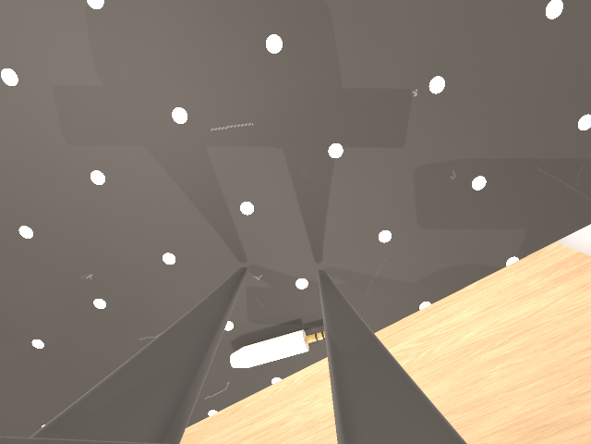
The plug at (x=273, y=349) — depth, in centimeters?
13.0

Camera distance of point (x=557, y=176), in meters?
0.114

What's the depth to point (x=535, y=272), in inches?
46.1

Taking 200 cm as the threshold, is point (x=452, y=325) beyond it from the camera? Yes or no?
No

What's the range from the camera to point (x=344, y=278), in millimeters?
128

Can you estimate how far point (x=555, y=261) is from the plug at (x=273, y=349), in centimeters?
154.1

